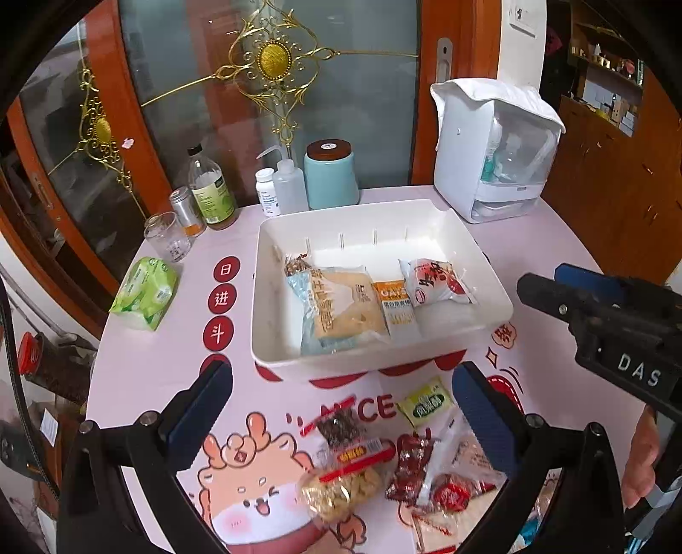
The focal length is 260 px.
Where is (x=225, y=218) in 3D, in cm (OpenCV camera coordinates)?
(-24.4, -15.2, 51.5)

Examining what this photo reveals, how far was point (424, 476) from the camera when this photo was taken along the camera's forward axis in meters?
0.23

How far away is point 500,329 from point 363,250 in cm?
27.1

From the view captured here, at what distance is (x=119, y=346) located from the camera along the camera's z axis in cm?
36.3

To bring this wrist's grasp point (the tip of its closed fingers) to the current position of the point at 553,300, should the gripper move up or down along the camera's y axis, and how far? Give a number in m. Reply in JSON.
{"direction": "up", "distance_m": 0.029}

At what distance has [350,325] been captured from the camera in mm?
329

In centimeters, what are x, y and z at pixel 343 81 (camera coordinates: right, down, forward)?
(0.9, -42.4, 41.2)

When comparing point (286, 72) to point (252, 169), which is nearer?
point (286, 72)

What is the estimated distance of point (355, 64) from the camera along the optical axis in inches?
15.04

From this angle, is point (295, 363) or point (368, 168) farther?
point (368, 168)

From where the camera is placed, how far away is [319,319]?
0.33 metres

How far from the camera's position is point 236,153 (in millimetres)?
504

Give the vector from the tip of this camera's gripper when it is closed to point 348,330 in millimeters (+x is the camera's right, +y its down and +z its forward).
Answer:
(13, 18, 197)

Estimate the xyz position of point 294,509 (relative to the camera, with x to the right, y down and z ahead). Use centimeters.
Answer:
(-5.2, 25.9, 22.4)

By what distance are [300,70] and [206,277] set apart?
1.464 feet

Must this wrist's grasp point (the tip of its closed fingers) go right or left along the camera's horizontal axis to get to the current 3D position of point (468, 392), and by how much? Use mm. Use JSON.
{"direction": "right", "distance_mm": 53}

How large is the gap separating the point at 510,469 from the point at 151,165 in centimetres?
70.3

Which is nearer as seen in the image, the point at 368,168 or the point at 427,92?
the point at 427,92

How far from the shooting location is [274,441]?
279 mm

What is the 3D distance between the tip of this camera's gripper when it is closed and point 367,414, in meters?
0.21

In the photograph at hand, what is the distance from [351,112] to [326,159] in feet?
0.51

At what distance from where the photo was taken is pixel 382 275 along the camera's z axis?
0.43m

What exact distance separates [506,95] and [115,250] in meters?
1.13

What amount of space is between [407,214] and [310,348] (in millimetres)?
276

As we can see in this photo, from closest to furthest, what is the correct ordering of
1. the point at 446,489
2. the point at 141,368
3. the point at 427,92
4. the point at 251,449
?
the point at 446,489, the point at 251,449, the point at 141,368, the point at 427,92

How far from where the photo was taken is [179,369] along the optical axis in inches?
13.36

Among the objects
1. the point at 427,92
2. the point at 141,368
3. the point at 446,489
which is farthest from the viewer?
the point at 427,92
